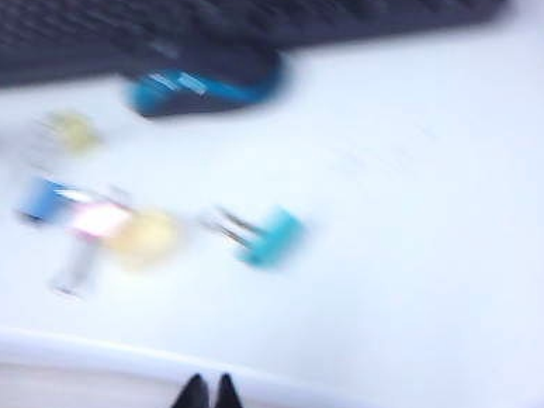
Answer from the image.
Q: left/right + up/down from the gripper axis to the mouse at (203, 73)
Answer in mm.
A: 37 mm left, 76 mm down
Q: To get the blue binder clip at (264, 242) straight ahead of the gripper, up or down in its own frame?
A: down
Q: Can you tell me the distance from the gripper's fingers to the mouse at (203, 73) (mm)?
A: 272 mm
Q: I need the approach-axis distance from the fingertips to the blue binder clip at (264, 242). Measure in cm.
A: 14.2 cm
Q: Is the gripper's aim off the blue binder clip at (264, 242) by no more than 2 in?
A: nope
